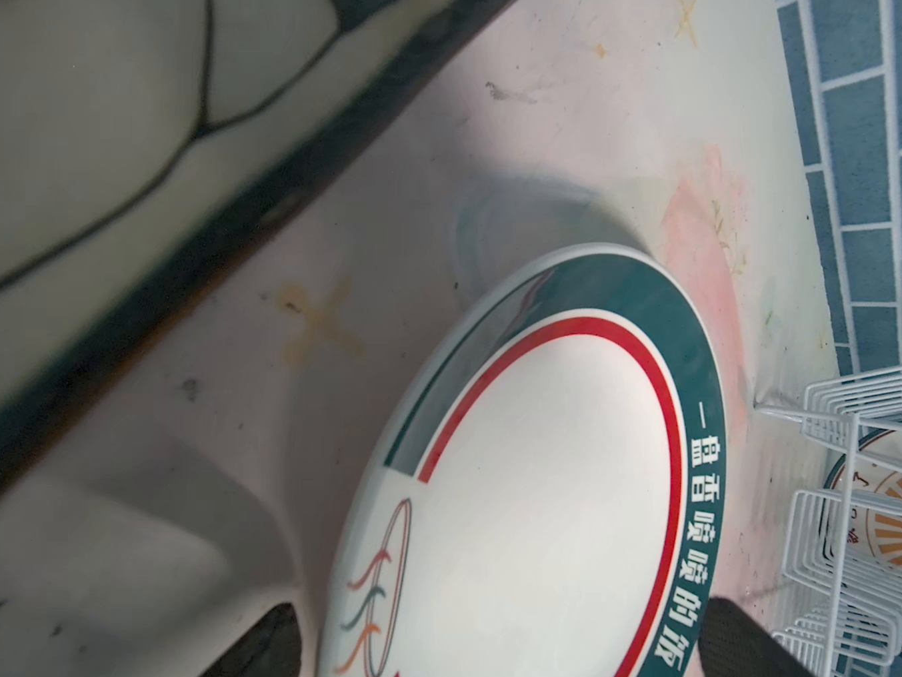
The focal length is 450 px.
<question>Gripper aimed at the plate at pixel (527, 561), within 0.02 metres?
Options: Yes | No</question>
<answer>No</answer>
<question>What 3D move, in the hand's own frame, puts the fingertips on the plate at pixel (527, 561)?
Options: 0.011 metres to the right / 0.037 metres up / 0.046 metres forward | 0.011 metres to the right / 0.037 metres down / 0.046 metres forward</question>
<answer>0.011 metres to the right / 0.037 metres down / 0.046 metres forward</answer>
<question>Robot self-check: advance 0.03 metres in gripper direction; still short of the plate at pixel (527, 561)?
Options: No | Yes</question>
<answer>Yes</answer>
